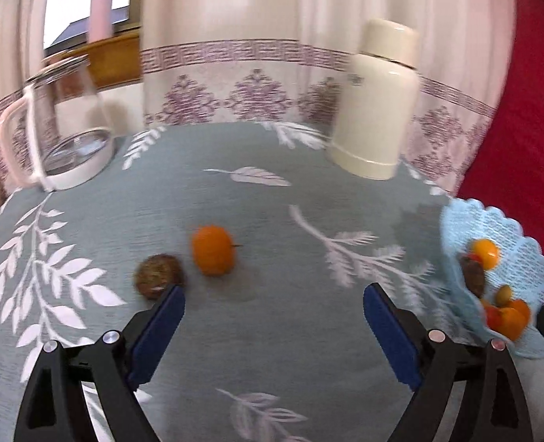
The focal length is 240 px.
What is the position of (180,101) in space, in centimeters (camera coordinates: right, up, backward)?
(-19.0, 24.7, -43.4)

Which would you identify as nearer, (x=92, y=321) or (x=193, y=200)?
(x=92, y=321)

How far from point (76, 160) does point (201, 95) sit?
0.966ft

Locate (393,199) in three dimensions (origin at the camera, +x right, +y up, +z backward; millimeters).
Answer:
(170, 31, -309)

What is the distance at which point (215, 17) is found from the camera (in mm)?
346

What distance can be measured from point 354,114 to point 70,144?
16.59 inches

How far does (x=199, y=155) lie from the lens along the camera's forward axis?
34.1 cm

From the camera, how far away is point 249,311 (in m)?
0.174

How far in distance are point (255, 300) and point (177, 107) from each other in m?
0.430

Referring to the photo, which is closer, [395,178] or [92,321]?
[92,321]

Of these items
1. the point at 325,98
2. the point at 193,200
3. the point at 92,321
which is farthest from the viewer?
the point at 325,98

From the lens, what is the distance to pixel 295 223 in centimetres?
24.8

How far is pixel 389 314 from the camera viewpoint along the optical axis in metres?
0.082

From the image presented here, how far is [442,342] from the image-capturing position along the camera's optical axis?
61mm

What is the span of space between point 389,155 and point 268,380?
13.25 inches

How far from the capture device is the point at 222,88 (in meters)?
0.456

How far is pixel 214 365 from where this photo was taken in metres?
0.139

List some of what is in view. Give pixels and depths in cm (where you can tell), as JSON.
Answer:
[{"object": "glass jug", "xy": [65, 127]}, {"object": "orange fruit", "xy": [212, 250], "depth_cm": 17.9}, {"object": "brown round fruit", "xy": [157, 277], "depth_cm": 16.4}, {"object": "grey leaf-patterned tablecloth", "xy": [274, 357], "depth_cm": 14.7}]
